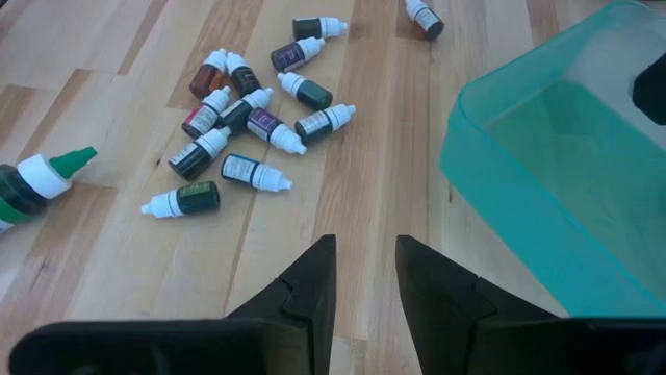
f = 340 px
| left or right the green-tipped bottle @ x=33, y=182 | left |
